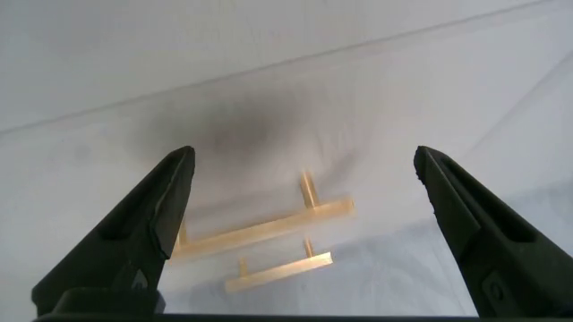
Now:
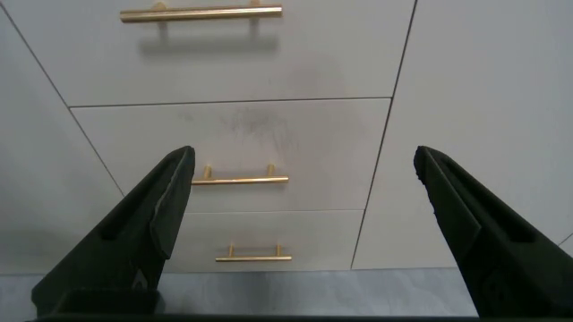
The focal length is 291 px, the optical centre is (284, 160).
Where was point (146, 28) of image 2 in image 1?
out of view
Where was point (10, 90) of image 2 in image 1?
out of view
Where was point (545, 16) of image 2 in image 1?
out of view
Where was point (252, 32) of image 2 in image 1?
out of view
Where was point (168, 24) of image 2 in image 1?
out of view
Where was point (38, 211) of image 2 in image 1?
out of view
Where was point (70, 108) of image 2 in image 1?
out of view
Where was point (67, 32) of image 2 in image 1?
out of view
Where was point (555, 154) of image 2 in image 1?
out of view
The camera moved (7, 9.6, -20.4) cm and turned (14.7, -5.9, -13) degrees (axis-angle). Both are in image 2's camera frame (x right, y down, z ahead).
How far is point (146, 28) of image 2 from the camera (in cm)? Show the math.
In image 1: out of view, so can't triangulate
Estimated depth ≈ 27.1 cm
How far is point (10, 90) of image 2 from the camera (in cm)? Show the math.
In image 1: out of view, so can't triangulate
Estimated depth ≈ 31.9 cm
